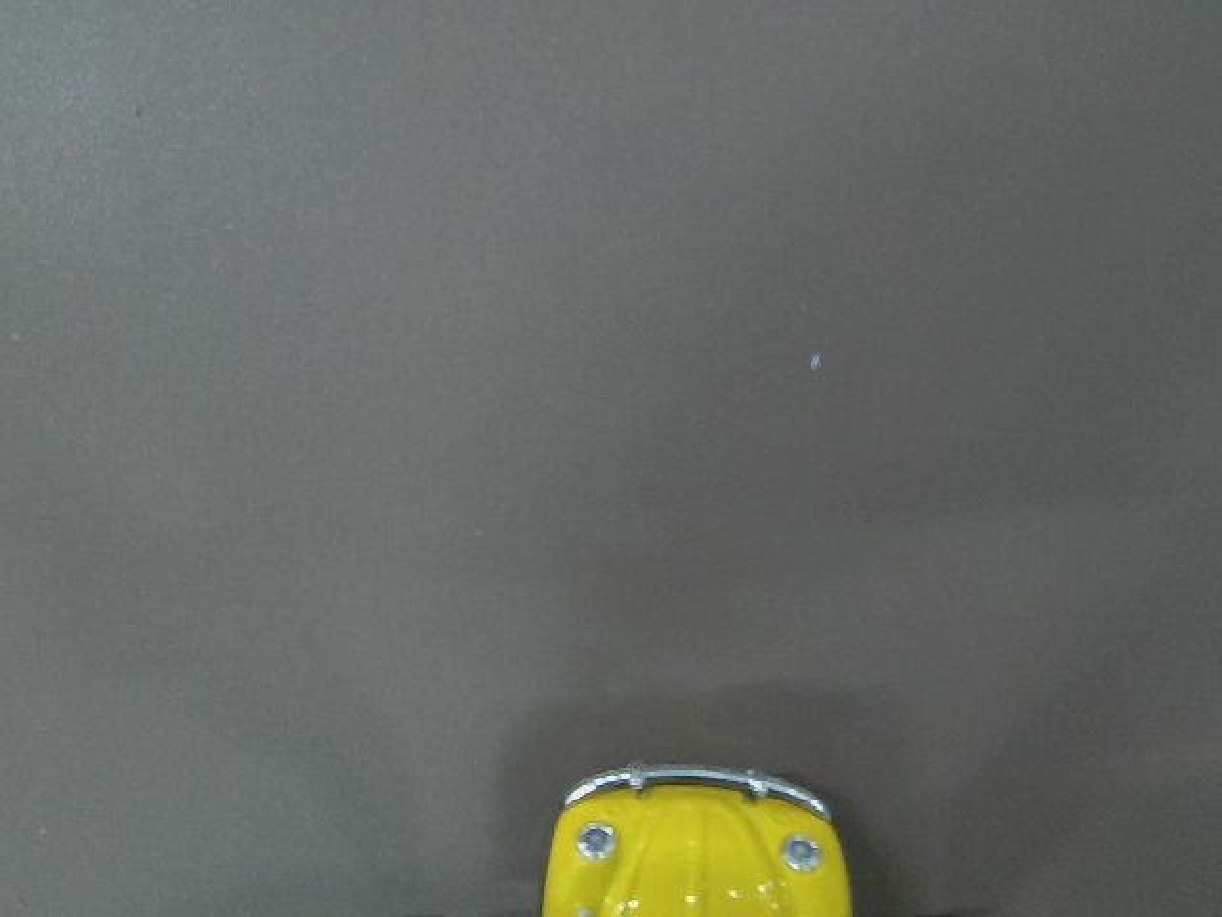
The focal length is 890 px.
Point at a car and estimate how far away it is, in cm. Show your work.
Position in the image: (663, 839)
Edge pixels: (552, 840), (839, 840)
Span in pixels = 839 - 552 = 287 px
True span ≈ 4.4 cm
Distance from the camera = focal length * true span / span in pixels = 890 * 4.4 / 287 = 13.6 cm
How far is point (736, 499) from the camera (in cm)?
15.3
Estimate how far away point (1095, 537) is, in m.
0.152
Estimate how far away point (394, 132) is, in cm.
15.1
